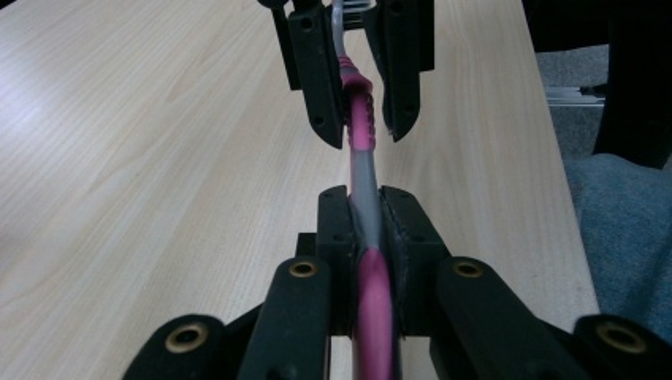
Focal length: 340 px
- i need the depth for pixel (450, 230)
Answer in a sentence.
- Relative to the camera, pixel (450, 230) sits at a depth of 15.7cm.
- checking depth order, pixel (206, 249) or pixel (59, 40) nearer the camera? Answer in a sentence.
- Between pixel (206, 249) and pixel (59, 40), the lens is nearest to pixel (206, 249).
- Which one is farther, camera-wise: pixel (165, 203) or pixel (414, 91)? Answer in a sentence.
- Of pixel (165, 203) and pixel (414, 91), the one sitting further away is pixel (165, 203).
- what depth is pixel (438, 54) at
Answer in a sentence.
- From where the picture was taken, pixel (438, 54) is about 24.8cm away.
- Distance, pixel (59, 40) to pixel (165, 203)? Answer in a sentence.
- The vector from pixel (59, 40) to pixel (165, 203) has a length of 27.7cm.
